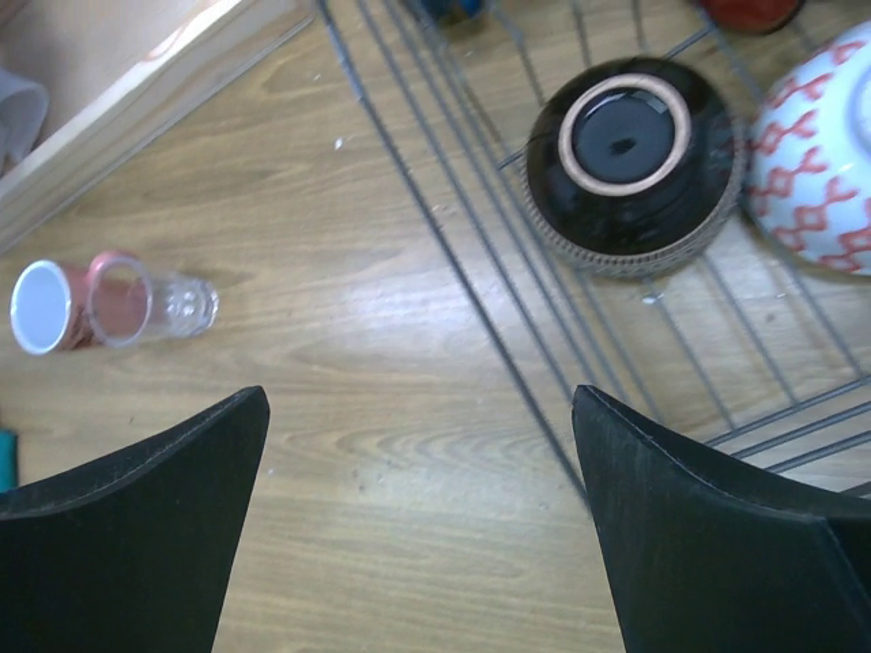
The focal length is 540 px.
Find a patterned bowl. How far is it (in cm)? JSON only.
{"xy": [809, 184], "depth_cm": 22.3}
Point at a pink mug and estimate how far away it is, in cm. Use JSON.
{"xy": [56, 295], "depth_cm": 39.8}
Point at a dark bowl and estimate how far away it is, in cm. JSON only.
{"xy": [636, 155], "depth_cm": 23.0}
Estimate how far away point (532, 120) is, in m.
0.333
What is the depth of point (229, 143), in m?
0.436
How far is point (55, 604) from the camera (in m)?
0.068
